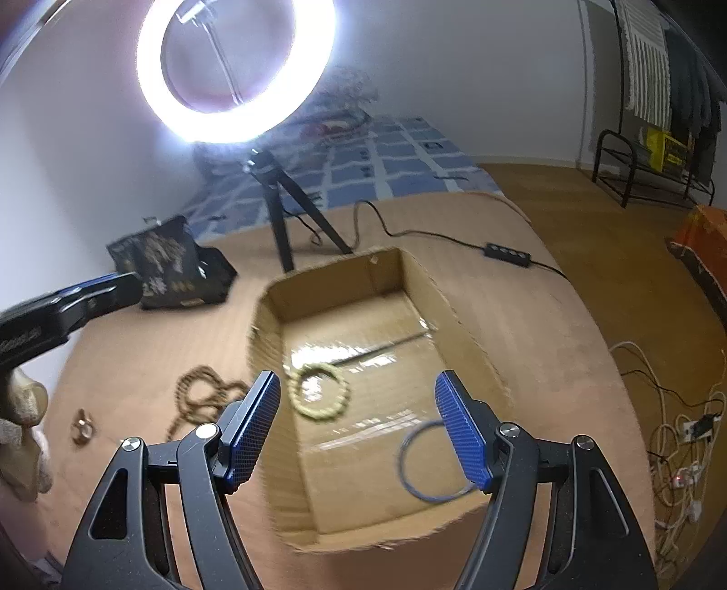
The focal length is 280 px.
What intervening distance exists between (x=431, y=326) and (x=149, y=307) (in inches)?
19.28

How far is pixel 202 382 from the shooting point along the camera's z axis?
29.7 cm

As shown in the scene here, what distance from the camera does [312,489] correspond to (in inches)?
7.62

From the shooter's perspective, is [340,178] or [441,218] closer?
[441,218]

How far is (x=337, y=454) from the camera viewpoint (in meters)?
0.214

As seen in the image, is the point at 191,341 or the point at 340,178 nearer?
the point at 191,341

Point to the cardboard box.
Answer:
[433,308]

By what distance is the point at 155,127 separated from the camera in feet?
2.192

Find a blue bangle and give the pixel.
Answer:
(432, 463)

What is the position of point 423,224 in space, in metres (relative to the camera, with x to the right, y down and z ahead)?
(0.109, -0.129, 0.444)

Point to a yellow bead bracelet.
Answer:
(321, 390)

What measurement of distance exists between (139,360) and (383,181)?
629 mm

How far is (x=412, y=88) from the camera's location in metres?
1.133

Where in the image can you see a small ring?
(82,429)

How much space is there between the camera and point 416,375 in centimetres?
25.7

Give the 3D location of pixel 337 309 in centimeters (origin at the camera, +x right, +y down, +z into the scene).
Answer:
(-2.4, 0.9, 33.4)

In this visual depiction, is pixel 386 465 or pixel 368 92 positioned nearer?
pixel 386 465

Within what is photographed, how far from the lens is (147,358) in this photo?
33.9cm

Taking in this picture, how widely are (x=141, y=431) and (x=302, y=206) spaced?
374 mm

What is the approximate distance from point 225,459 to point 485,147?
179.4cm

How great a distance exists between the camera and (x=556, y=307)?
0.928ft
